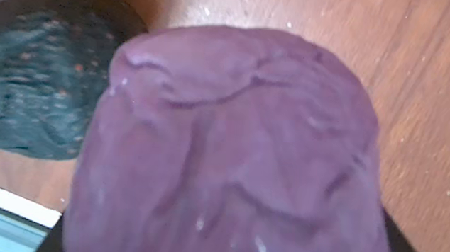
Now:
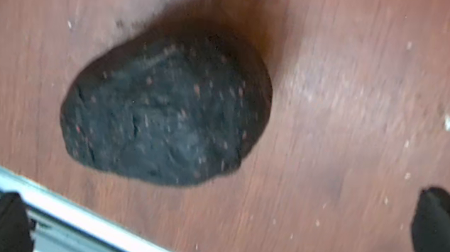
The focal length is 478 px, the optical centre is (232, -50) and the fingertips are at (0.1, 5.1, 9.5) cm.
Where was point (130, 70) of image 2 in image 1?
[3, 42]
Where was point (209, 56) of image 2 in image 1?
[95, 33]
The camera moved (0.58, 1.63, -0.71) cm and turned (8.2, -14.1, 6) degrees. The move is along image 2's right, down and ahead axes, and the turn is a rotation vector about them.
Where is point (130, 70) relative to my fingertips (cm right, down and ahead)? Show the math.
Same point in image 1: (3, 42)
Lens distortion: small
With the camera's turn undone = (3, 42) rotated by (-8.2, 14.1, -6) degrees = (142, 122)
Parallax in y = 122 - 70 = 52 px
Pixels from centre = 122 - (-50) = 172 px
Depth = (focal length × move down - pixels from centre × move ahead) / parallax = (478 × 1.63 - 172 × (-0.71)) / 52 = (779.14 - (-122.12)) / 52 = 901.26 / 52 = 17.3 cm
Right of the camera ≈ -3.7 cm
Down from the camera ≈ 4.1 cm
Offset = (right, down, depth) - fingertips = (-3.7, 4.1, 17.3) - (0.1, 5.1, 9.5) = (-3.8, -1.0, 7.8) cm
If I closed now, would that point be between the fingertips? no
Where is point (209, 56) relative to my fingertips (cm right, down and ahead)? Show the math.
Same point in image 1: (95, 33)
Lens distortion: small
With the camera's turn undone = (95, 33) rotated by (-8.2, 14.1, -6) degrees = (226, 109)
Parallax in y = 109 - 56 = 53 px
Pixels from centre = 109 - (-50) = 159 px
Depth = (focal length × move down - pixels from centre × move ahead) / parallax = (478 × 1.63 - 159 × (-0.71)) / 53 = (779.14 - (-112.89)) / 53 = 892.03 / 53 = 16.8 cm
Right of the camera ≈ -0.8 cm
Down from the camera ≈ 3.5 cm
Offset = (right, down, depth) - fingertips = (-0.8, 3.5, 16.8) - (0.1, 5.1, 9.5) = (-0.9, -1.6, 7.3) cm
If I closed now, would that point be between the fingertips? no
